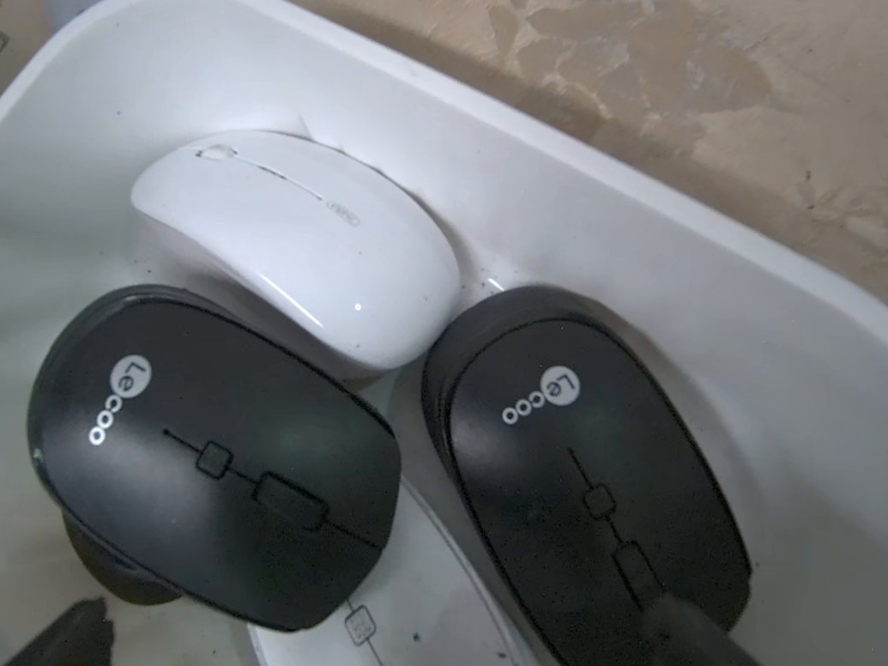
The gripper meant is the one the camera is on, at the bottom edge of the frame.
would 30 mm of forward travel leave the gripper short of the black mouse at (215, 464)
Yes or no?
Yes

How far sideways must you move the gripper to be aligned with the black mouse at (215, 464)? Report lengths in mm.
38 mm to the left

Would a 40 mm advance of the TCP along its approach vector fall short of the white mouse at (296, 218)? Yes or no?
Yes

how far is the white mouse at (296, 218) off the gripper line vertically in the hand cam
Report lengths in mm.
36 mm up

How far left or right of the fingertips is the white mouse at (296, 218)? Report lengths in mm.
26 mm to the left

